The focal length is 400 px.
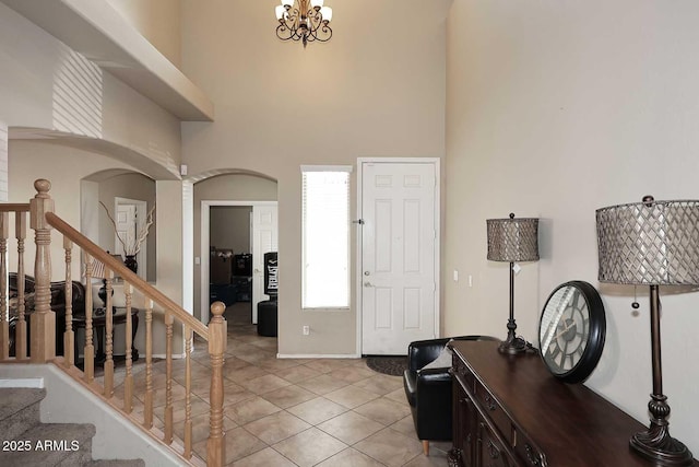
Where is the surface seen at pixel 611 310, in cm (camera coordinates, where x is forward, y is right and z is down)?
(174, 114, 33)

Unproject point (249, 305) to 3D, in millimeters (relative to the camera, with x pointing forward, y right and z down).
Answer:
(8617, -2162, 1560)

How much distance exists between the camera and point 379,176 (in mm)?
4965

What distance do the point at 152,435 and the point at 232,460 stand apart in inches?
26.6

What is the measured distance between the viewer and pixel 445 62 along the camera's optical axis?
193 inches

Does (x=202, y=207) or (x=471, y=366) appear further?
(x=202, y=207)

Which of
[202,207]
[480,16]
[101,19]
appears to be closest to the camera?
[101,19]

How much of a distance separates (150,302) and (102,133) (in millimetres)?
1719

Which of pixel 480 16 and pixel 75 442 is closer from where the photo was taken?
pixel 75 442

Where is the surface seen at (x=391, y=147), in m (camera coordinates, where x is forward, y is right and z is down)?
(4.95, 0.52, -1.07)

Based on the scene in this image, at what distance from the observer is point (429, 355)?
10.9 feet

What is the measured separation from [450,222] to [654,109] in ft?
10.5

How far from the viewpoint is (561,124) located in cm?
215

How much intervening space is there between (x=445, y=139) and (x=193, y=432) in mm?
4044

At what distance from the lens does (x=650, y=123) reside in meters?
1.50

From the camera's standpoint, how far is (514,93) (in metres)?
2.77

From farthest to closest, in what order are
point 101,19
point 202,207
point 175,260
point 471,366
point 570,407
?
point 202,207 > point 175,260 > point 101,19 > point 471,366 > point 570,407

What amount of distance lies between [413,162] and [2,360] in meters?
4.18

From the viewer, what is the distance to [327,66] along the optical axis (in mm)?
4930

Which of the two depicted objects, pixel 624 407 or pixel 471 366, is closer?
pixel 624 407

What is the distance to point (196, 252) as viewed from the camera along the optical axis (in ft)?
20.3

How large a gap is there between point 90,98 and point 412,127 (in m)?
3.36

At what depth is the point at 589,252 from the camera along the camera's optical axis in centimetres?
190
